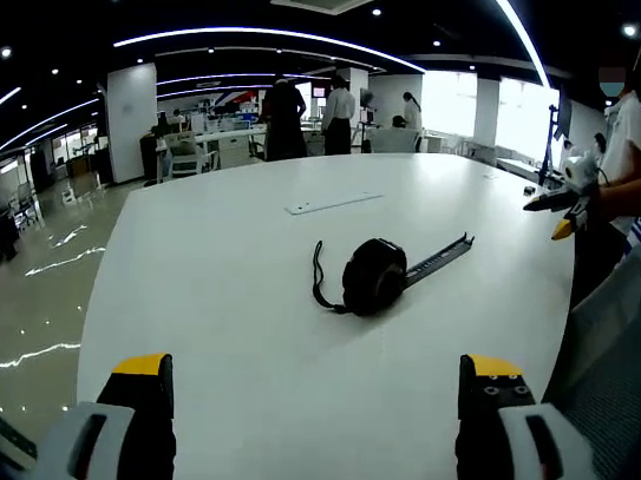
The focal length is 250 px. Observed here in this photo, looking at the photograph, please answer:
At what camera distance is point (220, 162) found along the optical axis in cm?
292.9

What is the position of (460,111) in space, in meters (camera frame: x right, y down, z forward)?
(3.354, -3.129, 4.731)

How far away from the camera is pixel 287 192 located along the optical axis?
0.717 meters

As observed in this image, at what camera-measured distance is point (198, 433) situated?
153 mm

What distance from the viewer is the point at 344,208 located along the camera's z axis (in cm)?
61.3

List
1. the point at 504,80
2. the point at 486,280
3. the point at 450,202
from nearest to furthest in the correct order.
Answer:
the point at 486,280
the point at 450,202
the point at 504,80

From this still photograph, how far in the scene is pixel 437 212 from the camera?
0.617m

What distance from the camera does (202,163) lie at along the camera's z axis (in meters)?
2.552

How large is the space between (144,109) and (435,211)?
5751mm

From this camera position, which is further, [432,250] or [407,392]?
[432,250]

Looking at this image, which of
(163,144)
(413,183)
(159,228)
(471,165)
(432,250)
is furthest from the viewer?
(163,144)

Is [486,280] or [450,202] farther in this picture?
[450,202]

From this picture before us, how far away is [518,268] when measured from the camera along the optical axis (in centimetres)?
38.4

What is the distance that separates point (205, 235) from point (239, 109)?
6498 mm

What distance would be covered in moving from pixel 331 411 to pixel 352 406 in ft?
0.067

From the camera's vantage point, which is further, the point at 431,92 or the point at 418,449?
the point at 431,92

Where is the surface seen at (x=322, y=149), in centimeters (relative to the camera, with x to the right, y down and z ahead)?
(3.0, -138.0, 361.6)

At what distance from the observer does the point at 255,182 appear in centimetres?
82.3

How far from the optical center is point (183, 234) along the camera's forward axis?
48.0 centimetres

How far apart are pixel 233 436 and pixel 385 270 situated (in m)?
0.237

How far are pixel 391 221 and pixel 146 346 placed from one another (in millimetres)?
523

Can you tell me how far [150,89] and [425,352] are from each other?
6.094 meters

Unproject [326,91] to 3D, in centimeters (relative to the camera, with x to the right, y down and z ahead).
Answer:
(7.9, -237.2, 347.5)
